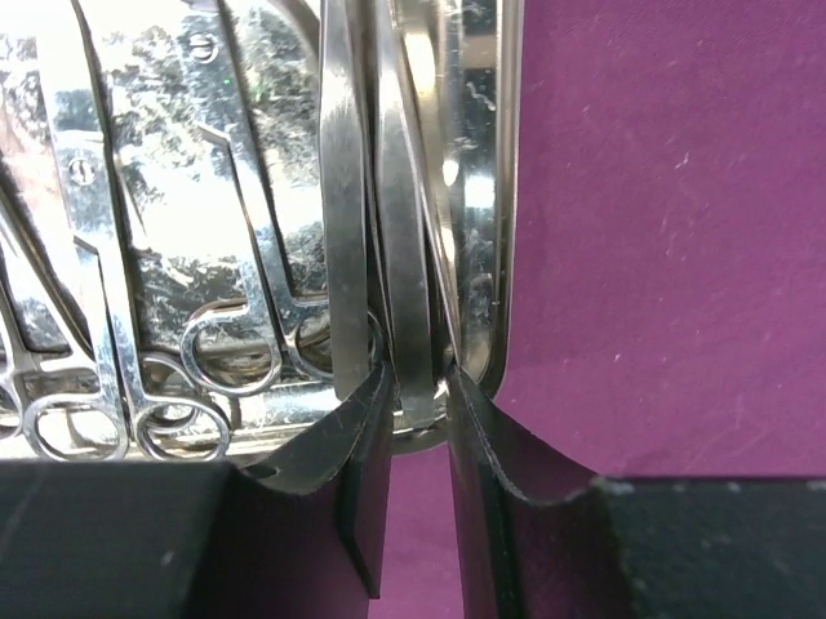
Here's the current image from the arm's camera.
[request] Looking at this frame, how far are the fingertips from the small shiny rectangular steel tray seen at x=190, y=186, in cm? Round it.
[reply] About 8 cm
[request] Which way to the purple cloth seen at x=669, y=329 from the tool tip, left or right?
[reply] Right
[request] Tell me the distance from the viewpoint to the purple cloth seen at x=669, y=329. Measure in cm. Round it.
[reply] About 15 cm
